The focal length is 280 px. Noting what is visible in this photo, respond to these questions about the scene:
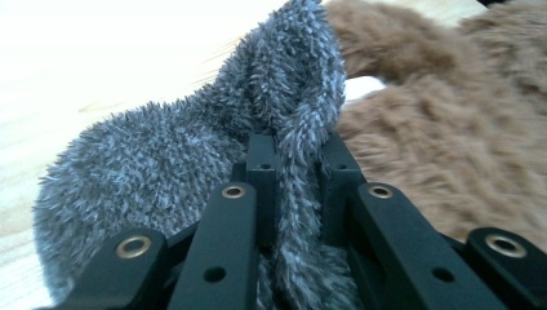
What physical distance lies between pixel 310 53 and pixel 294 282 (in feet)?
0.248

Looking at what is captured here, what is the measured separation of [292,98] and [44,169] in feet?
0.560

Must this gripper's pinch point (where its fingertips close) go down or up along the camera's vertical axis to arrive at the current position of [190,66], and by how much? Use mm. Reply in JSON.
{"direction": "up", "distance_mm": 70}

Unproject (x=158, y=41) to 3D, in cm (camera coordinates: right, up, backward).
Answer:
(-10.1, 9.9, -24.4)

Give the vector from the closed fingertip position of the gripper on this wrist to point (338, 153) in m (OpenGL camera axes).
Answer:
(0.016, -0.004, 0.018)

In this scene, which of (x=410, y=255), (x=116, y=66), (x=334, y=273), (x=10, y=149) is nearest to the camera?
(x=410, y=255)

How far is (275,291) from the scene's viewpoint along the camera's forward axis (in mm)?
81

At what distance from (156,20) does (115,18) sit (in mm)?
35

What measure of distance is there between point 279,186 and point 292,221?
0.011m

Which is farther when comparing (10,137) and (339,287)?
(10,137)

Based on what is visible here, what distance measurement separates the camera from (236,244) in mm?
58

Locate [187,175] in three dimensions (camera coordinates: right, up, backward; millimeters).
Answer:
(-37, -8, -121)

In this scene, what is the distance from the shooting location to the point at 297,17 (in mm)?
104

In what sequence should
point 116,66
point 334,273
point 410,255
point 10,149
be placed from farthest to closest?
point 116,66
point 10,149
point 334,273
point 410,255

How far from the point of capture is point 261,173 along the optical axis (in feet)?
0.266

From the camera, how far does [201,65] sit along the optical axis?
0.781 feet

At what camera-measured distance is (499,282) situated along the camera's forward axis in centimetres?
5.2

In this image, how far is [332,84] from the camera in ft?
0.314

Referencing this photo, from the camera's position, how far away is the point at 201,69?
236 millimetres

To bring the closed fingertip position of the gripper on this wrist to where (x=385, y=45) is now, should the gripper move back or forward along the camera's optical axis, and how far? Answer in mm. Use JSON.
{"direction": "forward", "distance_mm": 50}

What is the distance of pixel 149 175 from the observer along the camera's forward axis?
0.395 ft

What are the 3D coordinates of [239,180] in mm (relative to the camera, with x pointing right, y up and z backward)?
(-11, -8, -88)

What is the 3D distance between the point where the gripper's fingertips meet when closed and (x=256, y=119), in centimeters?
1.7

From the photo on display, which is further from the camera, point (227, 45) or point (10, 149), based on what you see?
point (227, 45)

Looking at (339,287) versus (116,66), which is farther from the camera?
(116,66)
